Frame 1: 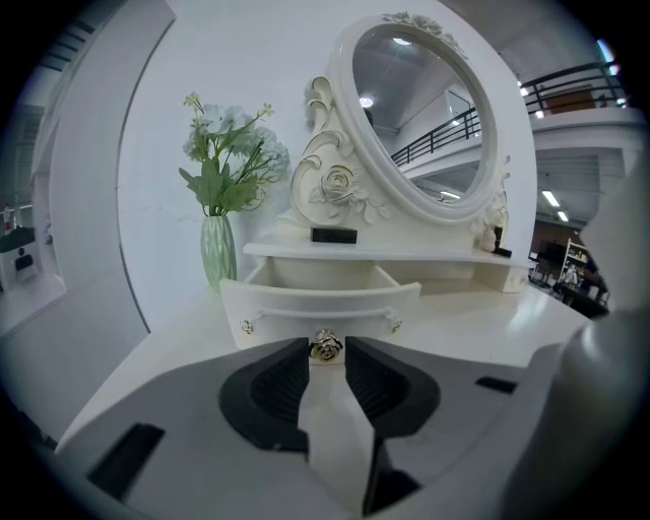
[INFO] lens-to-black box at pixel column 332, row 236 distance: 21 centimeters
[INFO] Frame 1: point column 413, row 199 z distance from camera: 28 centimeters
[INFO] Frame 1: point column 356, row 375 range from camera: 8 centimeters
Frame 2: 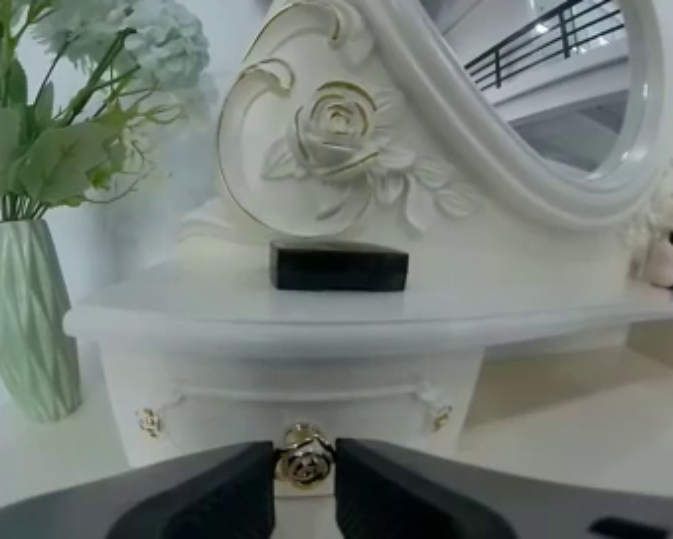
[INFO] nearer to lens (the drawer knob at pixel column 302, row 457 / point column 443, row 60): the drawer knob at pixel column 302, row 457
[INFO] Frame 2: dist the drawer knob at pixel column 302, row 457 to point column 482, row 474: 6 centimeters
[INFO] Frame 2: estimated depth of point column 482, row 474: 7 centimeters
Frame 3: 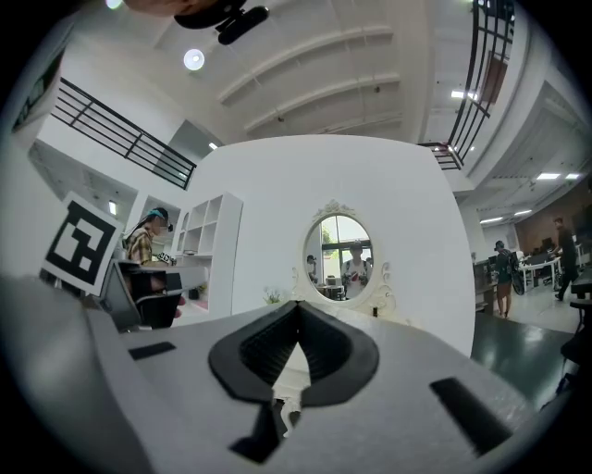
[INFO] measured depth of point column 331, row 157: 113 centimeters
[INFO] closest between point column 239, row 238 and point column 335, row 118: point column 239, row 238
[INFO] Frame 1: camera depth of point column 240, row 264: 33 centimeters
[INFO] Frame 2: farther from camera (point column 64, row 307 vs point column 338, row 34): point column 338, row 34
